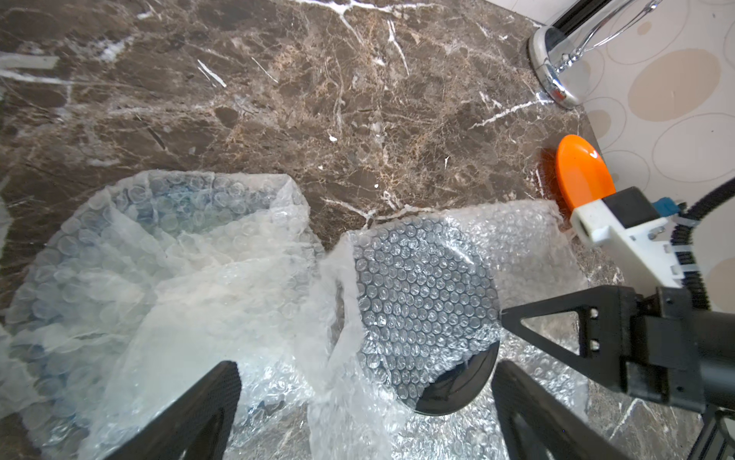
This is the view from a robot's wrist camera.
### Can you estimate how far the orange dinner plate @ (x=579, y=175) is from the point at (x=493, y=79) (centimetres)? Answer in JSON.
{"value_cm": 20.0}

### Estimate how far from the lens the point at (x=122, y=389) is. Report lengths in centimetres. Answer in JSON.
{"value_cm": 11.1}

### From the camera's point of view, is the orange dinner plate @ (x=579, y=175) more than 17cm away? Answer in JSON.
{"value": true}

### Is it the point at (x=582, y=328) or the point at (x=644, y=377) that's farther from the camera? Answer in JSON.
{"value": "point at (x=582, y=328)"}

